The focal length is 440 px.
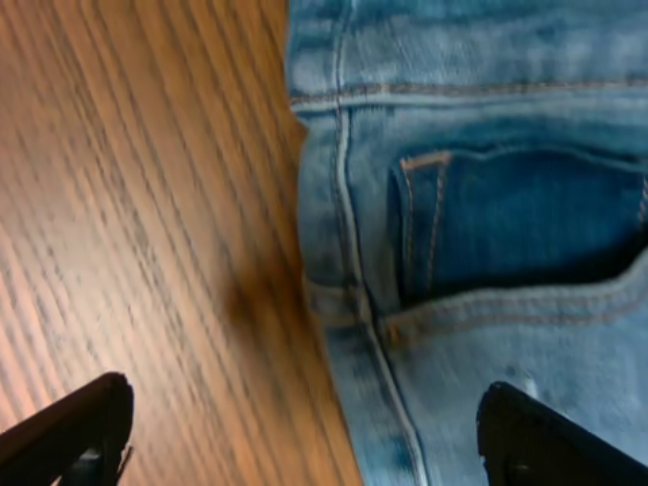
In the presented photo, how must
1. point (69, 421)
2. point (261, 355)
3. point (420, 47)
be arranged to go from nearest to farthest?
point (69, 421) < point (420, 47) < point (261, 355)

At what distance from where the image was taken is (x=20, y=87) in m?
0.11

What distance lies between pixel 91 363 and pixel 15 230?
0.145 feet

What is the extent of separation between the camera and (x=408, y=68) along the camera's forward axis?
109 mm

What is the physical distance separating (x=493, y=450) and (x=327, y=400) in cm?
5.4

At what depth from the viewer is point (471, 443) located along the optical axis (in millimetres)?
136

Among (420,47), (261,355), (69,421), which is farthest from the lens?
(261,355)

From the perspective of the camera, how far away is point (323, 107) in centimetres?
11.4

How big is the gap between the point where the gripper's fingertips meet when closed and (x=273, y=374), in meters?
0.04

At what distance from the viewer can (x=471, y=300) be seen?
0.413 feet

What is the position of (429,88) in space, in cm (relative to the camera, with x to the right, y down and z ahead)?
(2.6, -3.8, 11.0)

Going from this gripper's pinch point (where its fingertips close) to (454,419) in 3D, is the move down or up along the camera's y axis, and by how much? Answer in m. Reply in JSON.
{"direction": "down", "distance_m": 0.020}

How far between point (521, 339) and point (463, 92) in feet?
0.23

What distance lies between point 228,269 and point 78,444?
0.197ft

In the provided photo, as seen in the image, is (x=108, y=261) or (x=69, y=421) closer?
(x=69, y=421)

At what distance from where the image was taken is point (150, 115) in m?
0.12

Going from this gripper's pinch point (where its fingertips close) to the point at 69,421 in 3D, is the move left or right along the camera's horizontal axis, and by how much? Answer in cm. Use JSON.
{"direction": "left", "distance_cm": 3.8}

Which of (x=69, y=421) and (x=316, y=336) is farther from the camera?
(x=316, y=336)

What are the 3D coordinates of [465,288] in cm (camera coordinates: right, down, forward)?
(4.0, 1.3, 12.6)

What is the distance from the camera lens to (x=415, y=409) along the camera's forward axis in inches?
5.24

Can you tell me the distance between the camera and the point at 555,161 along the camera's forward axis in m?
0.12

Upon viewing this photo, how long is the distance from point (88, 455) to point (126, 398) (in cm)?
1.6

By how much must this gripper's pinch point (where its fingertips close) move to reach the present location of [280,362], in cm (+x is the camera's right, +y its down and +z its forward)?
(-0.9, 0.2, 3.5)

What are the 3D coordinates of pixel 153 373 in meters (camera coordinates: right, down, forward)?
(-0.051, 0.039, 0.129)

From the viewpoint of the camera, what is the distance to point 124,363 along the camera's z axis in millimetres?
128

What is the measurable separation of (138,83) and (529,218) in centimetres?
11.2

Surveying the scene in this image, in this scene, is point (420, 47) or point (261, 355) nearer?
point (420, 47)
